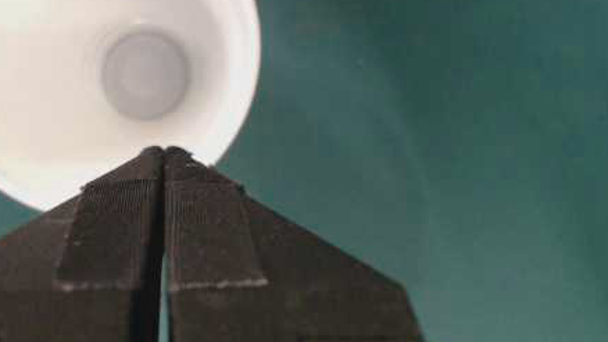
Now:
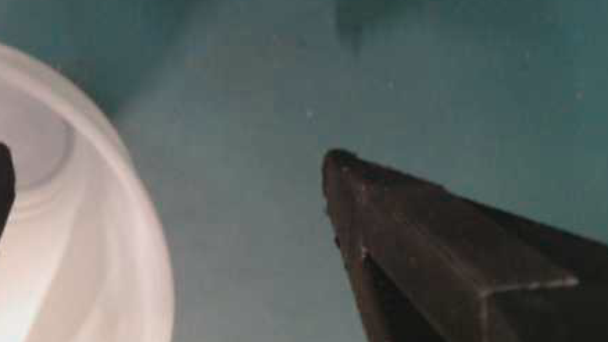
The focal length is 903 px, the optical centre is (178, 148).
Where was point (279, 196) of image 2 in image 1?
[336, 128]
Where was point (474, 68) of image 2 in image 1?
[480, 26]
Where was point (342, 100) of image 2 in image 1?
[380, 51]
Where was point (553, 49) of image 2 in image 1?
[540, 11]
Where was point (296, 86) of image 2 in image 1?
[345, 40]
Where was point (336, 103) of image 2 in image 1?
[376, 53]
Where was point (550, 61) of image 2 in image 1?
[539, 21]
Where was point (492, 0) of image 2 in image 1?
out of view
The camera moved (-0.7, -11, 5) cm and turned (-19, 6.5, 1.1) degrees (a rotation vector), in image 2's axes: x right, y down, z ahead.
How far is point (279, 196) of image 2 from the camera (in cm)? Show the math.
Same point in image 1: (336, 128)
Lens distortion: small
Corrected for the turn = (336, 128) rotated by (19, -6.5, -1.1) degrees = (235, -186)
Disparity in y = -186 - 196 = -382 px
Pixels from centre = -186 - 148 = -334 px
Depth = (focal length * move down - pixels from centre * move ahead) / disparity = (903 * (-11) - (-334) * 5) / (-382) = (-9933 - (-1670)) / (-382) = -8263 / (-382) = 21.6 cm
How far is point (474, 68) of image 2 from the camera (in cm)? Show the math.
Same point in image 1: (480, 26)
Lens distortion: small
Corrected for the turn = (480, 26) rotated by (19, -6.5, -1.1) degrees = (389, -302)
Disparity in y = -302 - 68 = -370 px
Pixels from centre = -302 - 148 = -450 px
Depth = (focal length * move down - pixels from centre * move ahead) / disparity = (903 * (-11) - (-450) * 5) / (-370) = (-9933 - (-2250)) / (-370) = -7683 / (-370) = 20.8 cm
